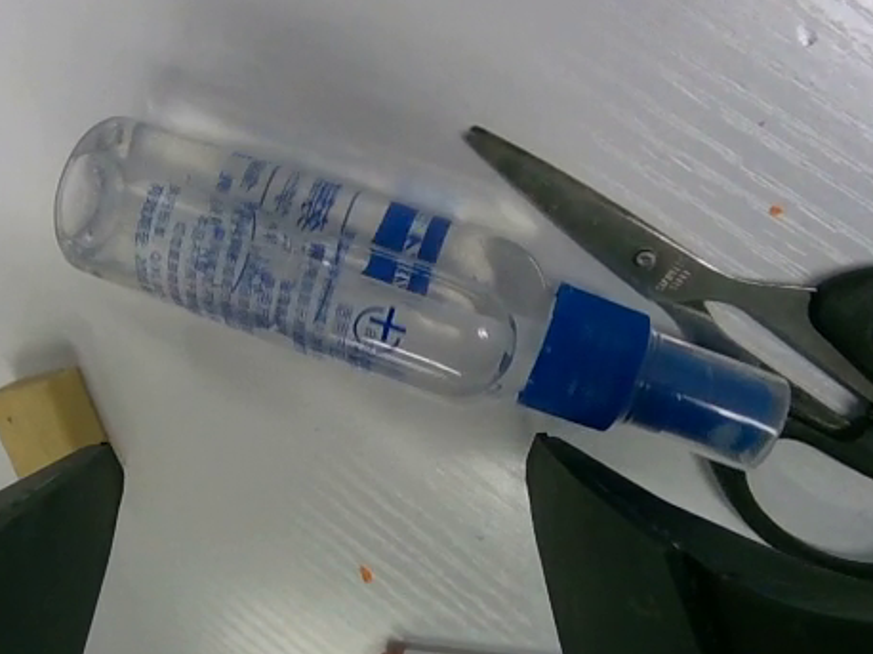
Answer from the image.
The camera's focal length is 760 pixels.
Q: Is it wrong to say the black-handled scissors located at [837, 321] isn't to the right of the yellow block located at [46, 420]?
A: yes
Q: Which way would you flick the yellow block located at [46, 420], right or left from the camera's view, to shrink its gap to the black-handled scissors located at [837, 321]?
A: right
